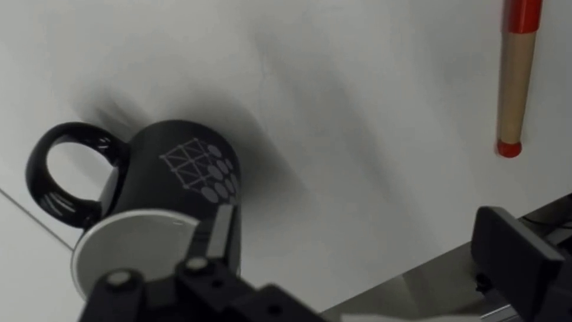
Input: From the camera's viewpoint, is the cup at (149,175) closer in than the spot at pixel (569,53)?
Output: yes
Input: Is the spot at pixel (45,197) nearer the camera than the spot at pixel (29,78), or is it the reverse? Answer in a sentence.
Output: Comparing how far the spot at pixel (45,197) and the spot at pixel (29,78) are from the camera, the nearer is the spot at pixel (45,197).
Input: Of the two, the spot at pixel (190,200) and the spot at pixel (311,258), which is closest to the camera? Answer in a sentence.
Output: The spot at pixel (190,200) and the spot at pixel (311,258) differ in depth, and the closer of them is the spot at pixel (190,200).
Input: the spot at pixel (209,226) vs the spot at pixel (92,242), which is further away
Answer in a sentence.
Output: Of the spot at pixel (209,226) and the spot at pixel (92,242), the more distant from the viewpoint is the spot at pixel (92,242).
Input: How far would I have to move to get from the spot at pixel (209,226) to the cup at (149,175) in a straight line? Answer in a sentence.
Output: Measured in 3D, the distance from the spot at pixel (209,226) to the cup at (149,175) is 90 mm.
